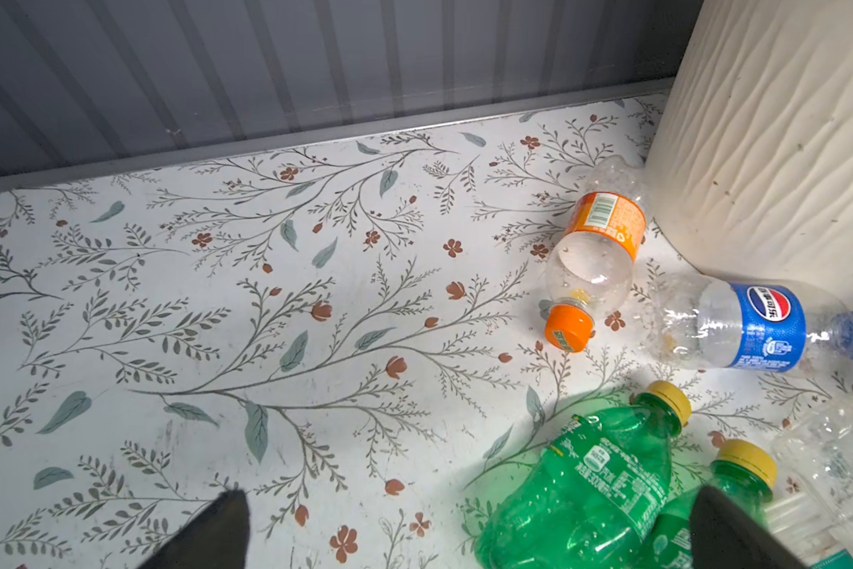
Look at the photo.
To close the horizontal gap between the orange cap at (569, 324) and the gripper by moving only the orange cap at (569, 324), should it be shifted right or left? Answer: left
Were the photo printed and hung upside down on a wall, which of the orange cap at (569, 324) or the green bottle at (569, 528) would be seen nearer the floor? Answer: the orange cap
